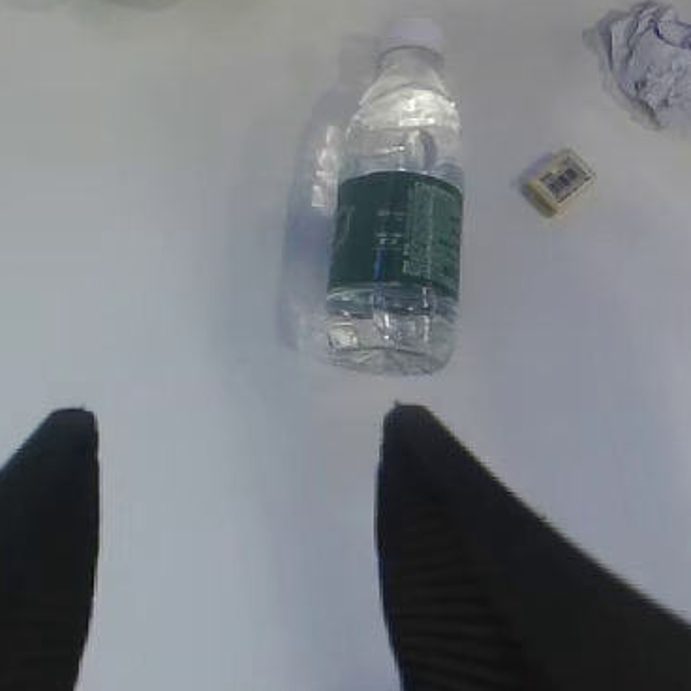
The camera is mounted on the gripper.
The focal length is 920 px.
<question>20 centimetres forward along the gripper axis — would that still leave it short of the green label?</question>
<answer>Yes.</answer>
<question>is the yellow eraser on the gripper's right side</question>
<answer>Yes.</answer>
<question>How far ahead, along the approach direction, is the yellow eraser from the gripper fingers?</question>
<answer>35.6 centimetres.</answer>
<question>In order to align with the green label, should the arm translate left or right?</question>
<answer>Right.</answer>
